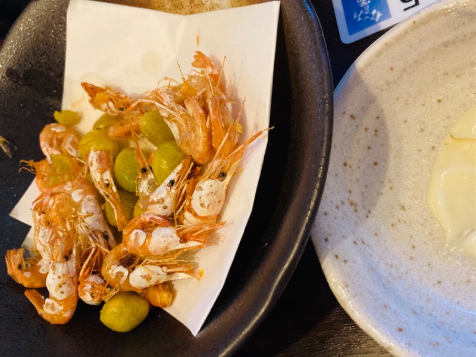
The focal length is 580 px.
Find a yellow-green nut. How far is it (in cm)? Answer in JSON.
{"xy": [124, 311], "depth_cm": 22.2}
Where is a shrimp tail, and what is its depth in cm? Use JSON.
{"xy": [53, 307], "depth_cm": 23.2}
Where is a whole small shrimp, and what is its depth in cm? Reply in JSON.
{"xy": [59, 278], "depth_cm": 23.6}
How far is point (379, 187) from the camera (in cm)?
23.3
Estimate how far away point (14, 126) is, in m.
0.269
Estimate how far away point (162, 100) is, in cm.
23.7
